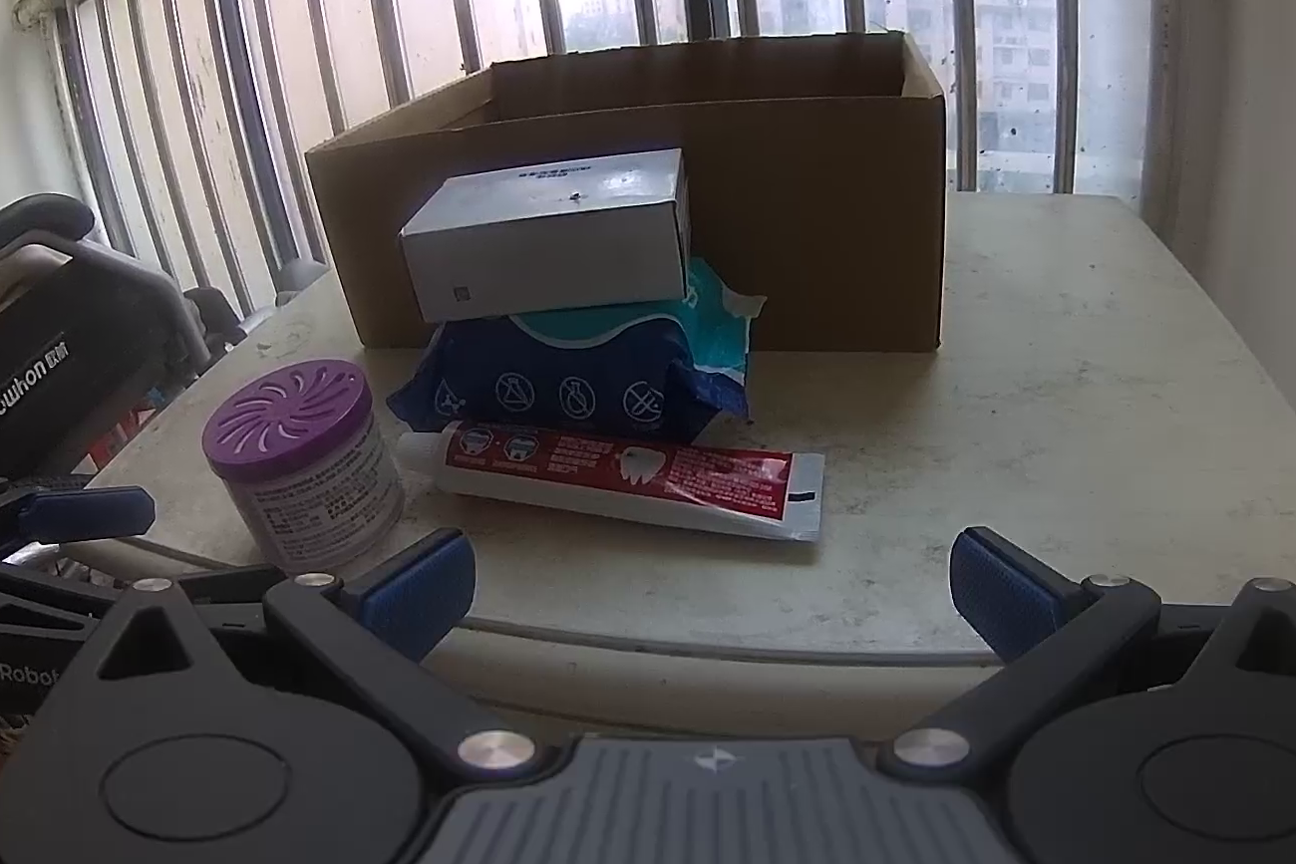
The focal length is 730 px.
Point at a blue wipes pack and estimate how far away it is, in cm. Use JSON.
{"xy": [657, 372], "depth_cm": 26.4}
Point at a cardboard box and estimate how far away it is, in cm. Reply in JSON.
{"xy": [811, 143], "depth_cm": 30.4}
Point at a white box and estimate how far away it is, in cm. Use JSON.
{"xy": [579, 232], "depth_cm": 25.7}
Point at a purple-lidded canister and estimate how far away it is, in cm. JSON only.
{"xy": [297, 448], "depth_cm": 21.8}
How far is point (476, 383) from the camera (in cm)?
28.0
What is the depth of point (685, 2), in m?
1.01
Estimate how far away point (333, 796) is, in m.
0.04
